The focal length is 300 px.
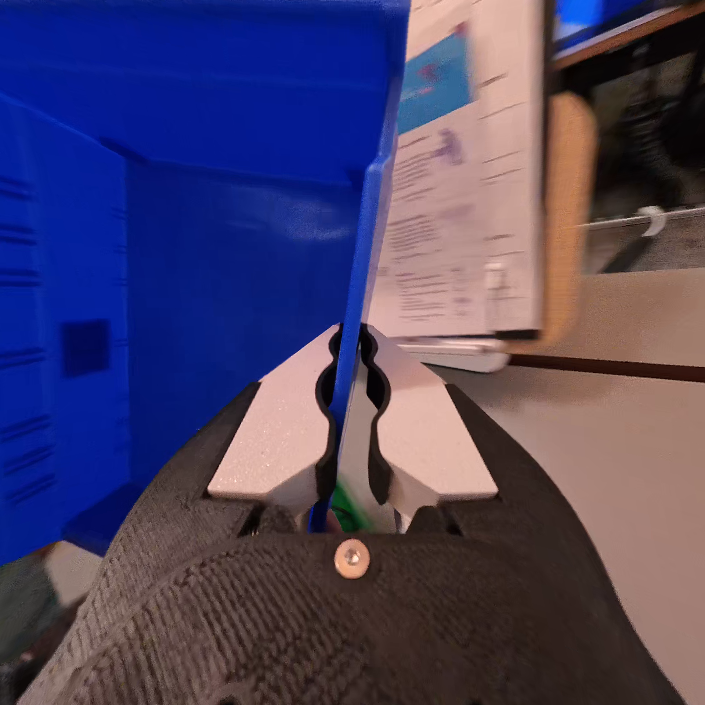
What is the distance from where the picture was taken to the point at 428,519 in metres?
0.06

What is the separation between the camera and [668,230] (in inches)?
48.44

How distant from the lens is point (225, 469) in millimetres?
68

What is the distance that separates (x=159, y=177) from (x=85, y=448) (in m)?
0.20

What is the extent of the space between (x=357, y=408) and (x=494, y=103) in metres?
0.41

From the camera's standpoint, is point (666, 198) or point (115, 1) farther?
point (666, 198)

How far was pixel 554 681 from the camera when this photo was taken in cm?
3.8

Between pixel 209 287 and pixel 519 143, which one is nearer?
pixel 209 287

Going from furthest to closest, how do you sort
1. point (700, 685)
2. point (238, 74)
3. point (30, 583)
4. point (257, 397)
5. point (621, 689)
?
point (30, 583)
point (700, 685)
point (238, 74)
point (257, 397)
point (621, 689)

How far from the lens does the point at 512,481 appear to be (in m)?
0.07

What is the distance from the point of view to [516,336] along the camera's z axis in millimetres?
323

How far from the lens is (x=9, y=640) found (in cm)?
151.8

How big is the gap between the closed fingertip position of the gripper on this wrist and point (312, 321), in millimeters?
51

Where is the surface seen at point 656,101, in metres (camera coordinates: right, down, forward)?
(1.714, -1.418, 1.669)

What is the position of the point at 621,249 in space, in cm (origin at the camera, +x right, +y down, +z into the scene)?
(116.7, -44.5, 128.1)

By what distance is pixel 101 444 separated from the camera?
0.22 meters

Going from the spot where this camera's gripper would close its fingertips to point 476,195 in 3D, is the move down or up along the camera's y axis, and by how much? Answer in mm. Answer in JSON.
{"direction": "up", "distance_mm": 138}

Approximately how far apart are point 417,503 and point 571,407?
38.2cm

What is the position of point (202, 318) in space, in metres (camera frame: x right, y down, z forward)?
(-0.110, -0.025, 0.215)

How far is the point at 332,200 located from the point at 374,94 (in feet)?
0.23

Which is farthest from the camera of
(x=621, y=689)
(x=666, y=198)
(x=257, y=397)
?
(x=666, y=198)

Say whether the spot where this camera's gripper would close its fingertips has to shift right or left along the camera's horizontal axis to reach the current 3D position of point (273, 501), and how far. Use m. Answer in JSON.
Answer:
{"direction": "left", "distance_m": 0.017}

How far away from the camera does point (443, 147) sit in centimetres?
28.3

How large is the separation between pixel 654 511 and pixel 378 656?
37.8cm

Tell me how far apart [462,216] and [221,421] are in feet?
1.01

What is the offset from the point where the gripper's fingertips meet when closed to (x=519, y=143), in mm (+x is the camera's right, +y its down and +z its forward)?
(143, -165, 101)

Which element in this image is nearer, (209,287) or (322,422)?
(322,422)
